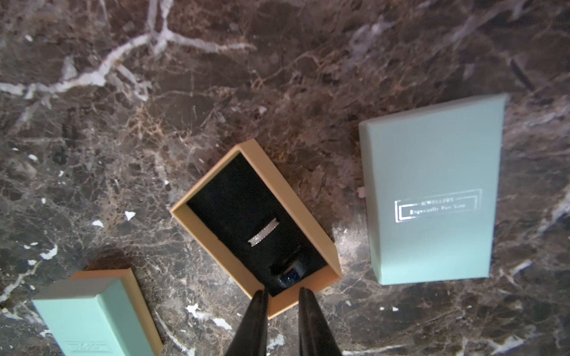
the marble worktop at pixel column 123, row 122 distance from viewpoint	0.12 m
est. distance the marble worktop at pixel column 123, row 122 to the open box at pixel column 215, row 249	0.09 m
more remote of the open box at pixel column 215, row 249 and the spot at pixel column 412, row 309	the spot at pixel column 412, row 309
